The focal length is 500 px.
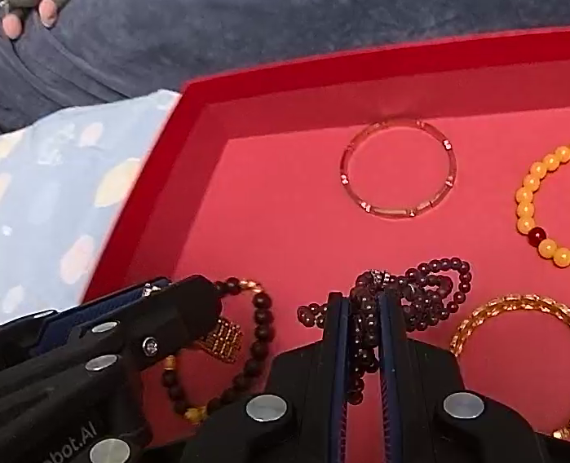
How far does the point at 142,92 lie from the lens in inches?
35.08

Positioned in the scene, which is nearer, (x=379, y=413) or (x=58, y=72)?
(x=379, y=413)

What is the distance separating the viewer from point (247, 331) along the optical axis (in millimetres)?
225

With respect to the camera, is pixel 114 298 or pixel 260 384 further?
pixel 260 384

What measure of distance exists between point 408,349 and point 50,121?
1.558 feet

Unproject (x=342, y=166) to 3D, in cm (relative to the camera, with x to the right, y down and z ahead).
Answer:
(2.8, -3.2, 25.1)

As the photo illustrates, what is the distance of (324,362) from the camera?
9.2cm

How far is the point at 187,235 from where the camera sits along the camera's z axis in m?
0.27

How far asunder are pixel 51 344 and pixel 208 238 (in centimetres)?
13.9

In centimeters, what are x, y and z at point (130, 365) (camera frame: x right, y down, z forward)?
(-3.5, 3.0, 10.7)

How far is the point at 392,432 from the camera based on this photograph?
0.07m

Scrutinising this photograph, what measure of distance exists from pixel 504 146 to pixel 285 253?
115mm

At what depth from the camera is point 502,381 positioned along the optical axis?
16.3 cm

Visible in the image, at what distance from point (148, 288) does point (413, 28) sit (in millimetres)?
631

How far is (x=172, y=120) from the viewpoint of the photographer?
0.857ft

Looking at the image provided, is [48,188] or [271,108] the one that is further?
[48,188]

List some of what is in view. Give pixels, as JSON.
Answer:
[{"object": "dark purple bead strand", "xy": [404, 289]}, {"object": "gold link bracelet", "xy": [534, 363]}]

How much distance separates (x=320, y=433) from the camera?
0.07 metres
